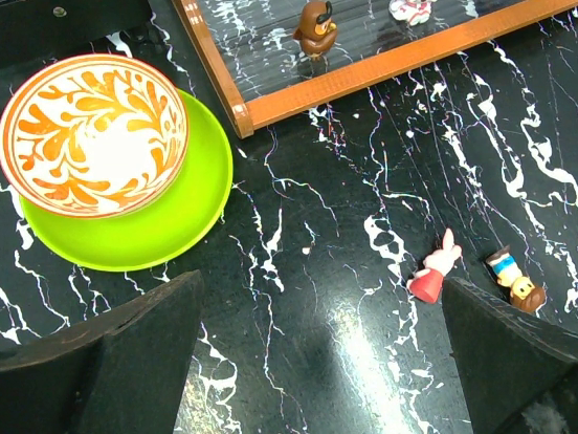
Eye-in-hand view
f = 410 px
Looking at the picture, what's the actual width of the brown toy at [315, 34] in centimeters? Leave out the unit. 2.9
Before I go further, how long is the brown toy at [315, 34] in centimeters? Leave out the unit. 4.1
Could you estimate how far the green plate at [141, 239] is from the camera in centimeters? Leave out the unit. 30.1
Depth to the brown toy at [315, 34], please. Answer in centimeters. Leave out the unit. 30.3
please estimate depth for the pink-white toy at [425, 285]
Answer in centimeters. Leave out the unit. 29.9
